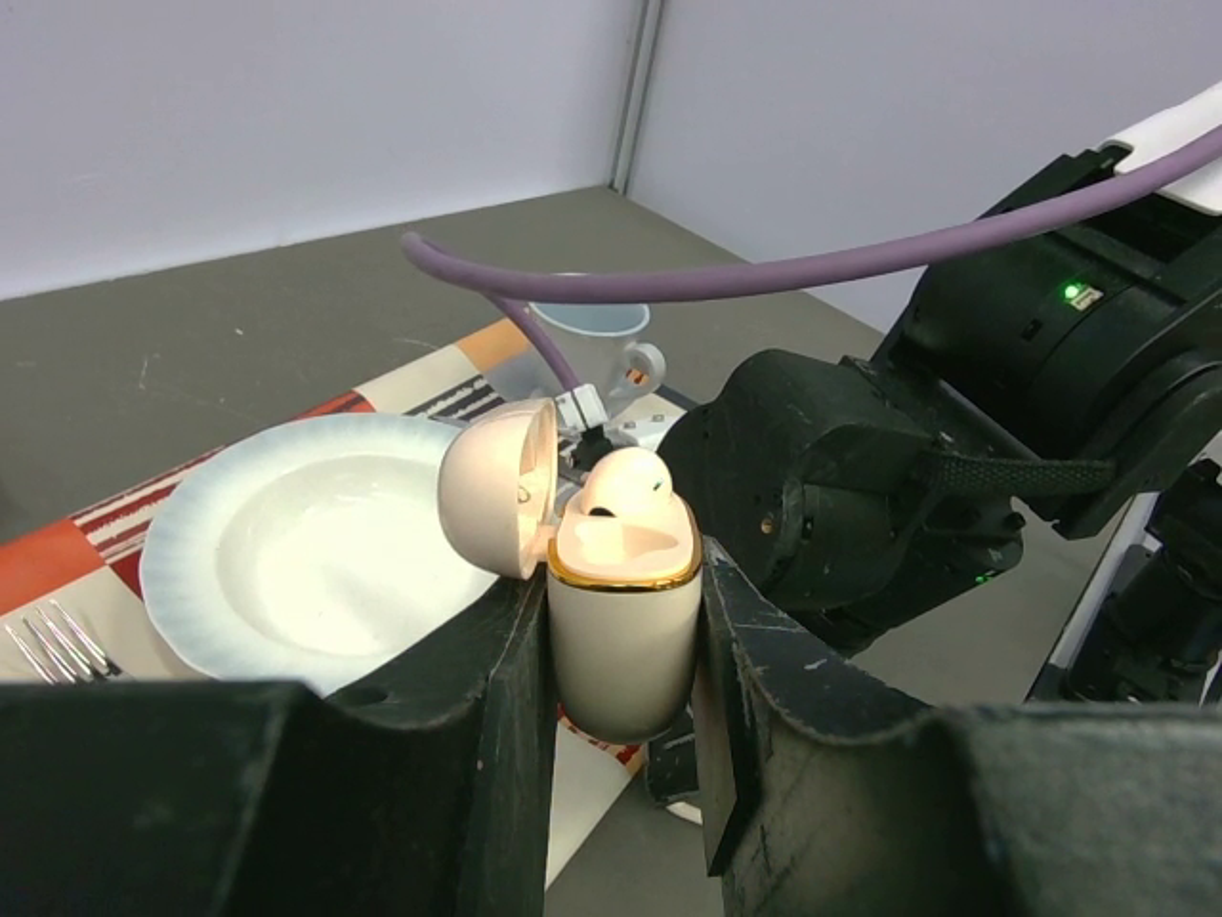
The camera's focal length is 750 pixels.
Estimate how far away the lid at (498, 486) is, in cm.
11.0
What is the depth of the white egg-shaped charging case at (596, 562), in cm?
11.1
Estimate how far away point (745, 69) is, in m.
0.86
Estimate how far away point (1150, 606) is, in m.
0.47
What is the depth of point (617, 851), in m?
0.33
